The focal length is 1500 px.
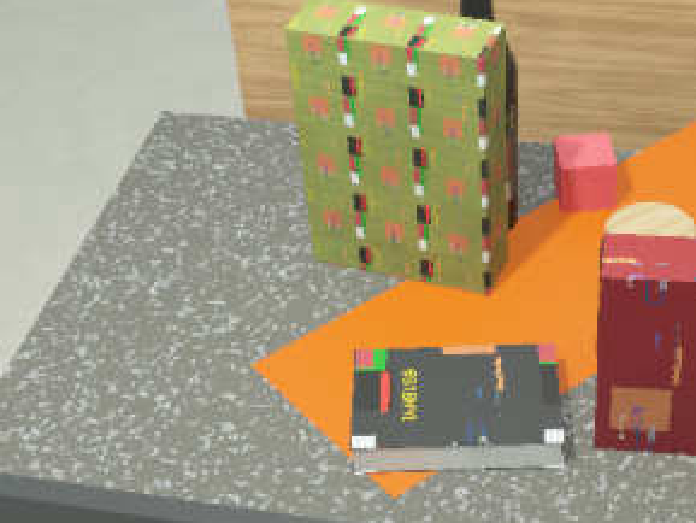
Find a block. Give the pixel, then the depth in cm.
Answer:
(584, 172), 156.1 cm

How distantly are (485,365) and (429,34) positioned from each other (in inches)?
11.90

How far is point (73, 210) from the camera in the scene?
8.912 ft

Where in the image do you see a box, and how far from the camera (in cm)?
(403,140), 141.9 cm

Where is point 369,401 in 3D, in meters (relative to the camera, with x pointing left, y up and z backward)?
(-0.020, -0.126, -1.351)

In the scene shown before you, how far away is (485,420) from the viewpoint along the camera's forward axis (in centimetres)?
132.0

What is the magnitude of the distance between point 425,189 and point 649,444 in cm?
32.8

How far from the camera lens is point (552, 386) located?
134.6 centimetres

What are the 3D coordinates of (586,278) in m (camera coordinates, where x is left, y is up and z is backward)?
(-0.240, -0.017, -1.508)

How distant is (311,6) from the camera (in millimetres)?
1419

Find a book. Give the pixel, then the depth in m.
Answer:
(456, 408), 1.335 m

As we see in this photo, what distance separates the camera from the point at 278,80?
2.08m

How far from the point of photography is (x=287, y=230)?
1.61 m

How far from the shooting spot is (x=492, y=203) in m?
1.45

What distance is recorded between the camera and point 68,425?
1.41m
